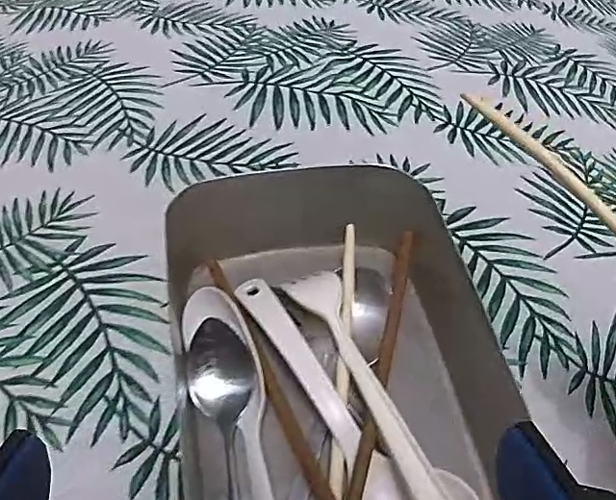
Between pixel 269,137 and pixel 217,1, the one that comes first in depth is pixel 269,137.
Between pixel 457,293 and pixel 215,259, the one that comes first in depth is pixel 457,293.
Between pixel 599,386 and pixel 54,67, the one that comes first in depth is pixel 599,386.
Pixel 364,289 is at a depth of 0.278 m.
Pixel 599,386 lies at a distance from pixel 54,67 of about 0.459 m.
